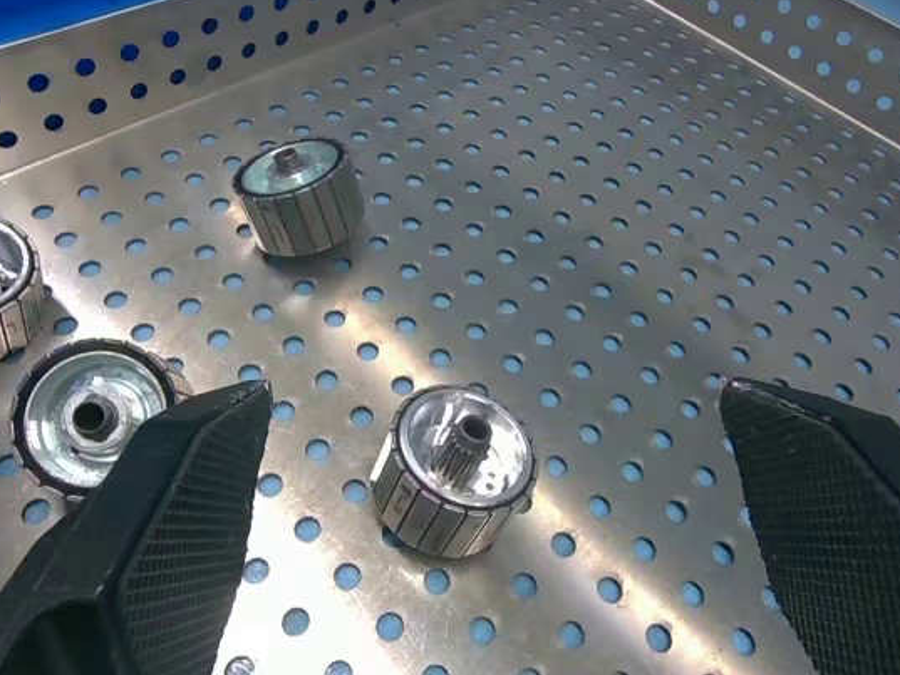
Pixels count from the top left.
(1) Tell me if the metal roller at (x=300, y=196) would slide into a 8.1 cm opening without touching the sides. (Y/N)
Solution: Y
